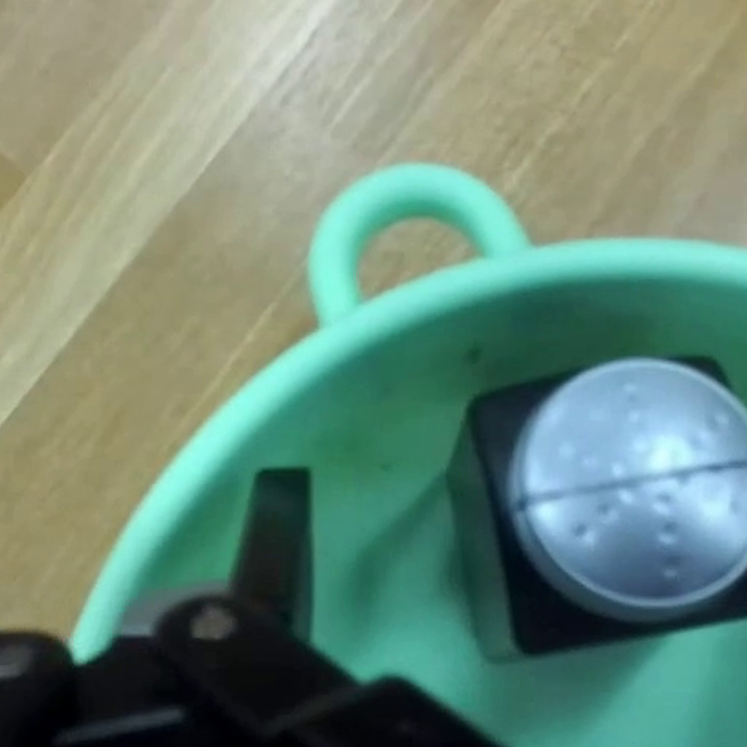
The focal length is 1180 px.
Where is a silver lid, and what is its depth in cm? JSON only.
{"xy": [638, 483], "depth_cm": 14.9}
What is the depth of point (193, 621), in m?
0.11
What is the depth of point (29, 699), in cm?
10.1
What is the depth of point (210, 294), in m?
0.22
